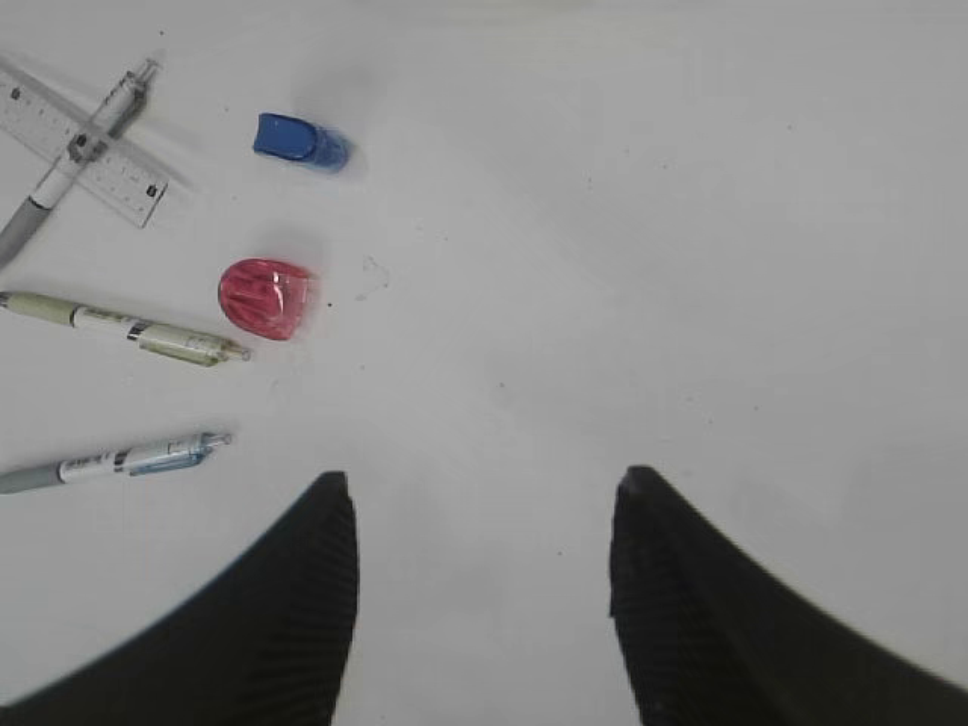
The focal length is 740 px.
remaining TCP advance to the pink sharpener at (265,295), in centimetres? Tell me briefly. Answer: Approximately 24.2 centimetres.
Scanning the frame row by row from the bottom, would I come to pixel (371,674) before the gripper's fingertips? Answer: Yes.
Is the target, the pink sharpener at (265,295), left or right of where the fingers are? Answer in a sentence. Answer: I'd say left.
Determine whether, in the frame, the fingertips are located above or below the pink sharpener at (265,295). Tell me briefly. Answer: In the frame, the fingertips are below the pink sharpener at (265,295).
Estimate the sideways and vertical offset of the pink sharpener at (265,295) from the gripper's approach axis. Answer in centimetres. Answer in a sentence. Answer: It's 10.1 centimetres to the left and 6.0 centimetres down.
